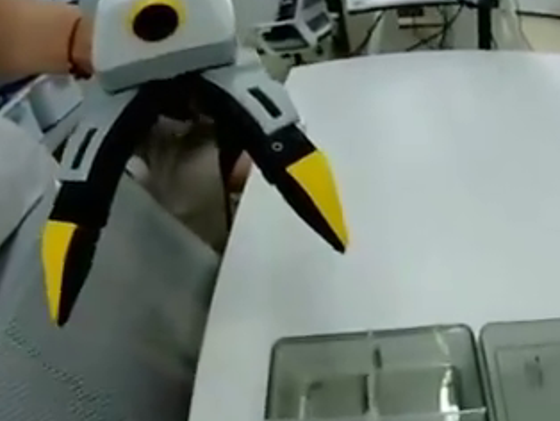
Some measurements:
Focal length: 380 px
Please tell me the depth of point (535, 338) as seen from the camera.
17.2 centimetres.
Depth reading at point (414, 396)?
19.9 centimetres.
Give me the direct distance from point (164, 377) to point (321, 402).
13.4 centimetres.
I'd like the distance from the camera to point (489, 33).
77.8 centimetres.
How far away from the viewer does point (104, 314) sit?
26.0 centimetres.
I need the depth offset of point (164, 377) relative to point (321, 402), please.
5.6 centimetres.
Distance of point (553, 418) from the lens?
13.6 centimetres.
